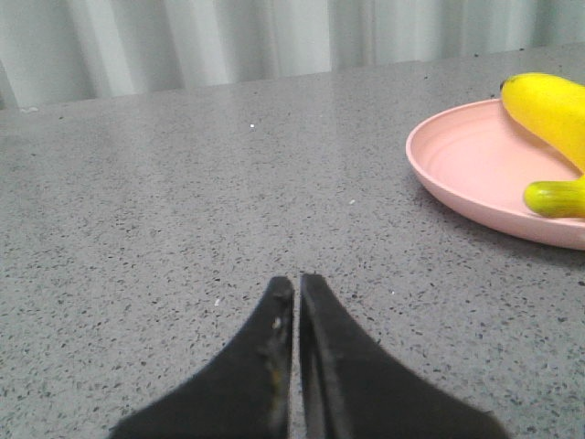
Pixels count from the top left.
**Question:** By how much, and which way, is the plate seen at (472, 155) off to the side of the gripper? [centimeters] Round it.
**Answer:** Probably 14 cm right.

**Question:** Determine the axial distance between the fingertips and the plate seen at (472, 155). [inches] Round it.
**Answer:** 9 in along the approach axis.

